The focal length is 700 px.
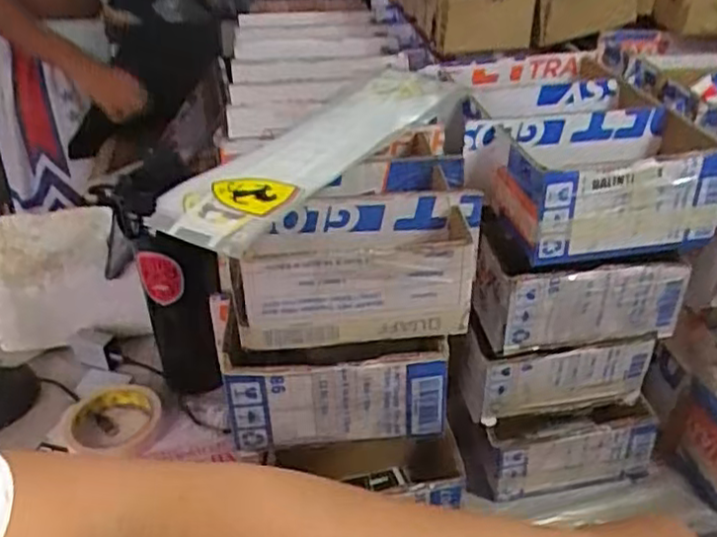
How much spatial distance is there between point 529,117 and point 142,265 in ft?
1.25

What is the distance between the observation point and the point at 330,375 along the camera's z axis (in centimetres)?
46.4

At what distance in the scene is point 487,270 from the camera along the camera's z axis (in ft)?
1.94

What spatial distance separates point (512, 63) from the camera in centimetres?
69.3

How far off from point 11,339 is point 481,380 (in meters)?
0.57

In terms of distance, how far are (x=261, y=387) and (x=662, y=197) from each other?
0.32m

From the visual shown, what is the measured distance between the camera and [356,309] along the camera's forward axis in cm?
45.2

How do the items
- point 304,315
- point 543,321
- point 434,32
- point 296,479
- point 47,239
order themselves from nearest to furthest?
1. point 296,479
2. point 304,315
3. point 543,321
4. point 434,32
5. point 47,239

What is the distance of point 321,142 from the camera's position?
56.1 cm

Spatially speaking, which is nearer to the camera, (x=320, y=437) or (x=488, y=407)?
(x=320, y=437)

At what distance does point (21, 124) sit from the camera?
1542 mm

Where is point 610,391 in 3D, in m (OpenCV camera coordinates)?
(0.226, 0.110, 0.627)

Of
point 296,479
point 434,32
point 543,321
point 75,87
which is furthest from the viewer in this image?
point 75,87

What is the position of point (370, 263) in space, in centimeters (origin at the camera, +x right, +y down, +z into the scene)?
(0.8, -0.3, 43.0)

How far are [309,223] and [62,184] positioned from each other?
124.9 cm

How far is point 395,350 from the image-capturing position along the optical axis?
473mm

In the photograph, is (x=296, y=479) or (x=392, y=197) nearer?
(x=296, y=479)

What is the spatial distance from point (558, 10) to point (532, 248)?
0.31m

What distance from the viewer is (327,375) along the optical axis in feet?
1.52

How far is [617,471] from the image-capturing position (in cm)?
65.3

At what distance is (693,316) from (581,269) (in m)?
0.19

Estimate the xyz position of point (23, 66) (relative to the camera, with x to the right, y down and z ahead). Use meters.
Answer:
(-0.682, -0.411, 1.425)

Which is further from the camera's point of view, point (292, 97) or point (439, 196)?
point (292, 97)
